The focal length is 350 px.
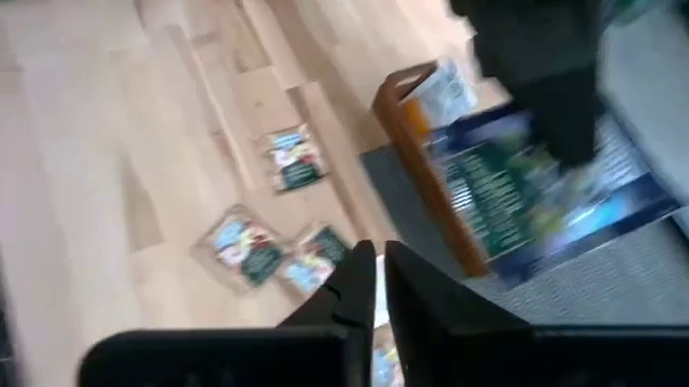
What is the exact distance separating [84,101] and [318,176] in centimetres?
27.4

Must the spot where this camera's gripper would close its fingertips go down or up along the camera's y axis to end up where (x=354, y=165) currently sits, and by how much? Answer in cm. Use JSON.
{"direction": "up", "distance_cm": 5.4}

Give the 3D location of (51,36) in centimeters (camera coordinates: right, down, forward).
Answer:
(-35.5, -18.8, 40.9)

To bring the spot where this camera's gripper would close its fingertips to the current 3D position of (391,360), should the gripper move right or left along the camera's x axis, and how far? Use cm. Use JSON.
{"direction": "right", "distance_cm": 2.9}

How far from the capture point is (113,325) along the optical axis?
315mm

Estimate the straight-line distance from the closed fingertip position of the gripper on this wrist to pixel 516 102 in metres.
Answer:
0.08

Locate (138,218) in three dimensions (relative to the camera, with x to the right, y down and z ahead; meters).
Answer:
(-0.216, 0.025, 0.352)

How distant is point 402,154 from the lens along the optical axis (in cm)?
42.1

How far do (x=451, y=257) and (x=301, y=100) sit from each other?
0.860 ft

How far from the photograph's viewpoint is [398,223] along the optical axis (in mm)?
402

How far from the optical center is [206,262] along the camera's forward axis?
0.35 m

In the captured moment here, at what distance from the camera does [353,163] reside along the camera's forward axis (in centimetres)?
41.8

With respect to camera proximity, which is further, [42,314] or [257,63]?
[257,63]

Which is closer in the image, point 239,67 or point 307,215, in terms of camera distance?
point 307,215

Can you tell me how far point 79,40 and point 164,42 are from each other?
94mm

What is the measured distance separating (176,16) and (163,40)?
4.3cm

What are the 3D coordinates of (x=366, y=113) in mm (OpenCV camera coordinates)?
(20, -104, 448)

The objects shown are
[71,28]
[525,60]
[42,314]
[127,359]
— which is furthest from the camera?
[71,28]

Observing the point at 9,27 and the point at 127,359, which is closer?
the point at 127,359

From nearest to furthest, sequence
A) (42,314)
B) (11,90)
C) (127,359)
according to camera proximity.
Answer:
(127,359)
(42,314)
(11,90)

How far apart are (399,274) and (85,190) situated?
390 mm

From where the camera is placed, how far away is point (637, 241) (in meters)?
0.45

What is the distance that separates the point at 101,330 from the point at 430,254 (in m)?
0.33

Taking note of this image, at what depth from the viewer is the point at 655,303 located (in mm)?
421

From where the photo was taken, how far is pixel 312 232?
378mm

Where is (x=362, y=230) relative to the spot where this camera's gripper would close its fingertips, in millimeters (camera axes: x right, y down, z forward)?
(2, 22, 281)

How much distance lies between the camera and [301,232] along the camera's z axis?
37.6 cm
